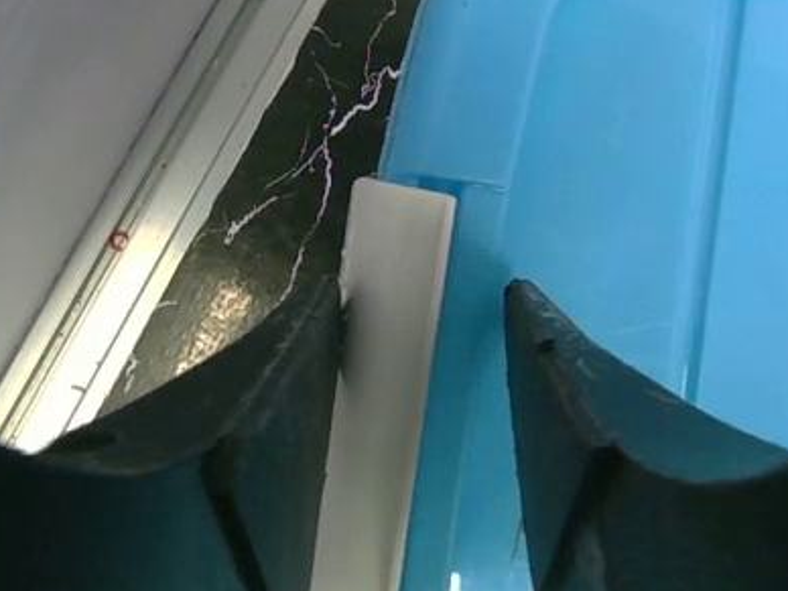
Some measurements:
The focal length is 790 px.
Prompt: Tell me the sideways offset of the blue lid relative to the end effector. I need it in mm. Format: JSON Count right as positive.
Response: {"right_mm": 66}

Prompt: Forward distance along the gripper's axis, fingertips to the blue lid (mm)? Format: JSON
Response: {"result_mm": 35}

